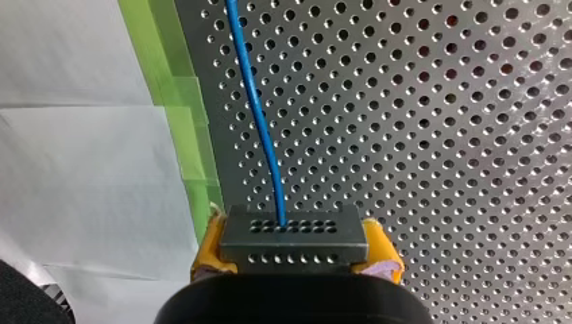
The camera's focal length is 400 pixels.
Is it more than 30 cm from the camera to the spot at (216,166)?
Yes.
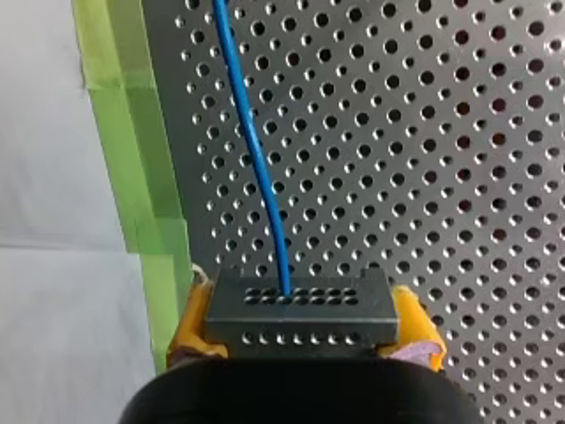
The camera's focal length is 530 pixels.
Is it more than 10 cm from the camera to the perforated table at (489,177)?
Yes.
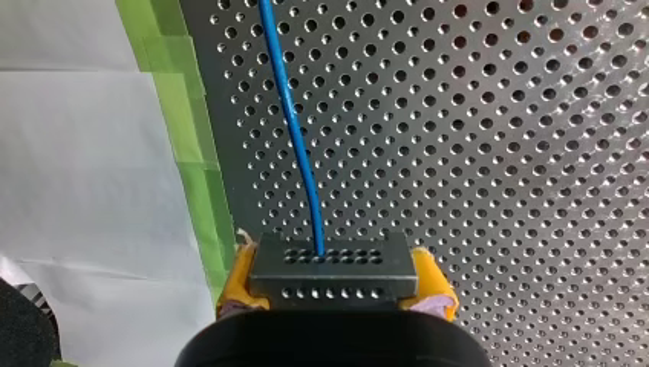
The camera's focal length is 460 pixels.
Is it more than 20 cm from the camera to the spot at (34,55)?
Yes.
